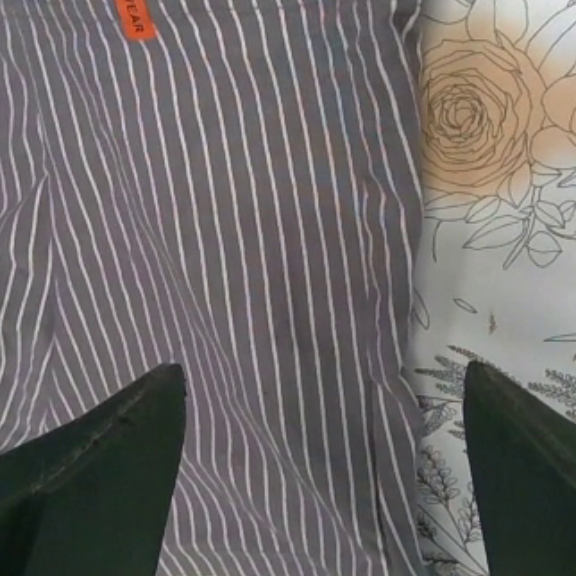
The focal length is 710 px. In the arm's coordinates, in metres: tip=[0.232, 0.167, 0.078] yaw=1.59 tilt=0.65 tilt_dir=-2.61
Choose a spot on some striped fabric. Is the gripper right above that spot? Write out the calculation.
Striped fabric: pixel (25, 208)
Spot straight below the gripper: (405, 289)
Error right in the picture: about -0.139 m
Error up in the picture: about 0.015 m
Picture right, in the arm's axes = (cos(yaw), sin(yaw)) = (cos(1.59), sin(1.59)) = (-0.019, 1.000)
Picture up, in the arm's axes = (-sin(yaw), cos(yaw)) = (-1.000, -0.019)
Move = error right * picture right + error up * picture up = -0.139 * (-0.019, 1.000) + 0.015 * (-1.000, -0.019) = (-0.012, -0.139) m
Goal = tip + move = (0.232, 0.167) + (-0.012, -0.139) = (0.220, 0.028) m
Length of the move = sqrt((-0.012)^2 + (-0.139)^2) = 0.140 m
Lined up (within 0.02 m)? 0.140 >= 0.02, so no
